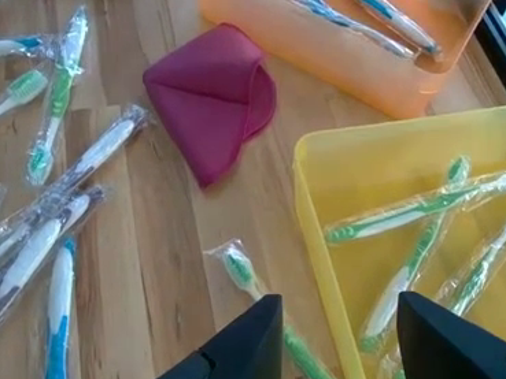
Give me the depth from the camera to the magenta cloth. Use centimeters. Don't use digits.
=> Thirty-six centimetres.
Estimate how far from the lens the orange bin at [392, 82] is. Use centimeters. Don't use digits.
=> Thirty-seven centimetres.
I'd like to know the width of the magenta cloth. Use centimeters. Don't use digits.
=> Ten centimetres.
